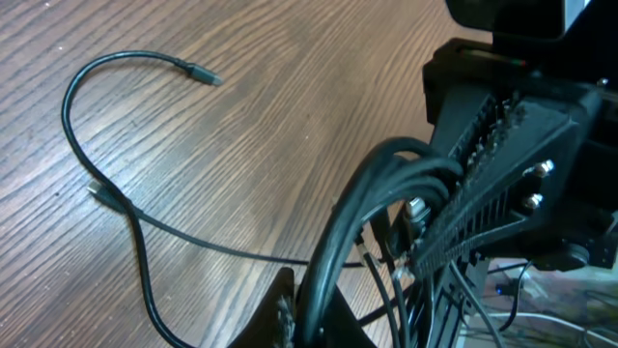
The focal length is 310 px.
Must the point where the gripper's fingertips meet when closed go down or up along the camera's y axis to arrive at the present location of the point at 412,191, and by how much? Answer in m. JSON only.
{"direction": "up", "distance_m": 0.028}

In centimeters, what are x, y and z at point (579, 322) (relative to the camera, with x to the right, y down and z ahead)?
(104.8, 57.3, 120.7)

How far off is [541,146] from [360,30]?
0.356 meters

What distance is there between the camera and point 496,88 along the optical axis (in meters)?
0.128

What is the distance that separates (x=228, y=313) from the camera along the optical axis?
261 millimetres

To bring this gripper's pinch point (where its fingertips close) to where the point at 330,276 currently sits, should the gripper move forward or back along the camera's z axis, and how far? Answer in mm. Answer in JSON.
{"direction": "back", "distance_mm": 22}

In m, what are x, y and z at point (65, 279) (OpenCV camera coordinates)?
(-0.167, 0.072, 0.211)

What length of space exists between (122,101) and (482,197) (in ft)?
0.864

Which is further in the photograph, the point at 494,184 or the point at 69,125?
the point at 69,125

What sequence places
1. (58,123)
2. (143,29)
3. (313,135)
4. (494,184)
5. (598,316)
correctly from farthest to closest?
(598,316), (313,135), (143,29), (58,123), (494,184)

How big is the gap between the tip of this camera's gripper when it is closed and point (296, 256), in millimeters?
213

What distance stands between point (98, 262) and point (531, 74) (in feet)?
0.915

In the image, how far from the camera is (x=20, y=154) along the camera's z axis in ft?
0.697

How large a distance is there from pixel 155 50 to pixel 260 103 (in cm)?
10.2

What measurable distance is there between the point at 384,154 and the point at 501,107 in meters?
0.071

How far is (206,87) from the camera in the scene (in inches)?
11.42

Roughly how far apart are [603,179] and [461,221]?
0.207ft

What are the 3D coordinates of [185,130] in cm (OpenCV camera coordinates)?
(-10.8, -3.8, 27.2)

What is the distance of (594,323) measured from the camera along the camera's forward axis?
116.5cm

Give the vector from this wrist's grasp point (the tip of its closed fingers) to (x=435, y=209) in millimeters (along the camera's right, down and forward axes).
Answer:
(48, -21, 24)

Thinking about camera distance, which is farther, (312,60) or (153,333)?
(312,60)

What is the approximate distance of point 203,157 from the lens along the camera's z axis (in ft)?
0.905

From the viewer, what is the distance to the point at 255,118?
31.0cm

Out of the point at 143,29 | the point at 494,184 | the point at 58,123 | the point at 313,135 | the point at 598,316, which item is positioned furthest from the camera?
the point at 598,316

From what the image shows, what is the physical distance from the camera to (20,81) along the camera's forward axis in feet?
0.723

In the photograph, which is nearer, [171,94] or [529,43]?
[529,43]

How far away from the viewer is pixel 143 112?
0.258 meters
